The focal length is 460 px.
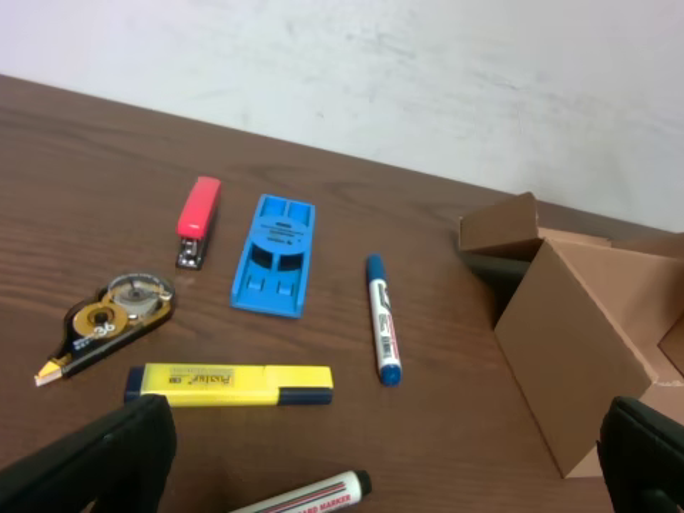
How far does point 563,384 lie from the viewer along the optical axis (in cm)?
29.3

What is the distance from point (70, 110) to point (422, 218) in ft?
1.326

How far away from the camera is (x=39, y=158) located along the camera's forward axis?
17.38 inches

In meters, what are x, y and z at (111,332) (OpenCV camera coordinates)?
(-0.137, 0.046, 0.290)

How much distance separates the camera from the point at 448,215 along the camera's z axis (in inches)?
21.63

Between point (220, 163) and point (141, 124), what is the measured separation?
10.8cm

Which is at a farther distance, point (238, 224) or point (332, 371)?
point (238, 224)

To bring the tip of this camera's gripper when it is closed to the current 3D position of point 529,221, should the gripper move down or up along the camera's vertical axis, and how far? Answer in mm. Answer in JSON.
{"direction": "up", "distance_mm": 62}

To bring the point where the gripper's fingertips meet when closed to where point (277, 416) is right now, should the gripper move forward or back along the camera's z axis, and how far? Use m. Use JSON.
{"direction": "forward", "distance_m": 0.186}

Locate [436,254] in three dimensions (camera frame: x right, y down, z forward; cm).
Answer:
(9.8, -0.2, 47.1)

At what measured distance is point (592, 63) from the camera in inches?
21.19

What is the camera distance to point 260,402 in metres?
0.278

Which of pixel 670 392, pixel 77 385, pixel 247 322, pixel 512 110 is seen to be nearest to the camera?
pixel 670 392

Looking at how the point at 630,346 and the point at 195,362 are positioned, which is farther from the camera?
the point at 195,362

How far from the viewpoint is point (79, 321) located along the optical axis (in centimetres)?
29.1

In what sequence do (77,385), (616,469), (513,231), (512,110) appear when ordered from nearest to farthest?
(616,469) → (77,385) → (513,231) → (512,110)

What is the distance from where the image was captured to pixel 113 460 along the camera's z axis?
79mm

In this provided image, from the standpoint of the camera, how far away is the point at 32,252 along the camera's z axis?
0.344 m

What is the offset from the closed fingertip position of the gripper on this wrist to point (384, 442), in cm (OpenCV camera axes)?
(1.8, 8.0, 18.7)

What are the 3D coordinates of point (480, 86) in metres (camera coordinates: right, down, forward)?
(0.173, -0.211, 0.560)

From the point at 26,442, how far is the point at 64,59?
0.471m

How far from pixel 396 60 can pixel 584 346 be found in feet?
1.323

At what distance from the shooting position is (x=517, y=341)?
1.152ft

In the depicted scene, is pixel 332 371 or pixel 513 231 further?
pixel 513 231

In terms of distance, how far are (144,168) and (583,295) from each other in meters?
0.409

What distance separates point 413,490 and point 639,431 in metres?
0.210

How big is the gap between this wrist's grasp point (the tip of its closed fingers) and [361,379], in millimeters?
228
